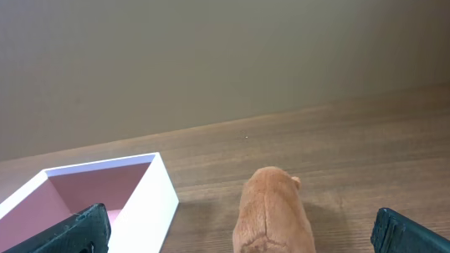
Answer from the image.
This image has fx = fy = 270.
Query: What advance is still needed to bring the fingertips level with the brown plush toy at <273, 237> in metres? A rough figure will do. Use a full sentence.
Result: Moving straight along its axis, the tool tip reaches the level of the brown plush toy at <273, 237> after 0.10m.
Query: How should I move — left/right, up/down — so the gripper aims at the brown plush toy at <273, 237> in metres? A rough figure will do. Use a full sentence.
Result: The alignment correction needed for the brown plush toy at <273, 237> in the end effector's frame is 0.02m right and 0.13m down.
